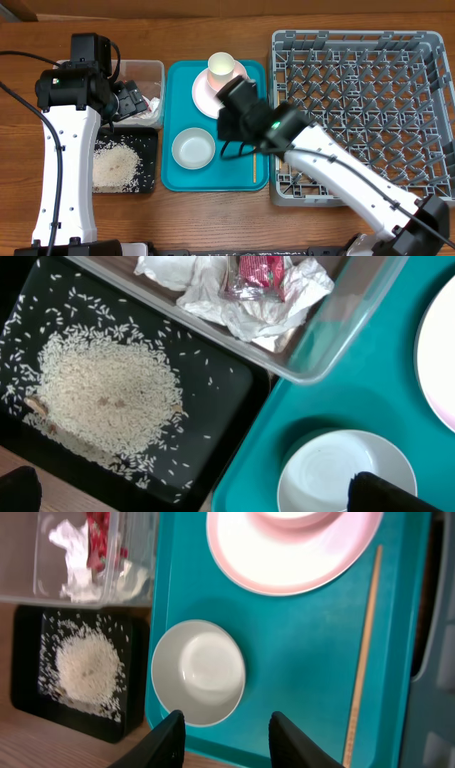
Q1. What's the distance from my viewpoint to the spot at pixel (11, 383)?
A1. The camera sees the spot at pixel (11, 383) at a depth of 31.3 cm.

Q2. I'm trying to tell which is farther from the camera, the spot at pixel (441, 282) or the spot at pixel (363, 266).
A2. As for the spot at pixel (441, 282) and the spot at pixel (363, 266), the farther away is the spot at pixel (441, 282).

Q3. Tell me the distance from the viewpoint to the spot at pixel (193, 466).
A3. Measured from the camera, the spot at pixel (193, 466) is 33.8 cm away.

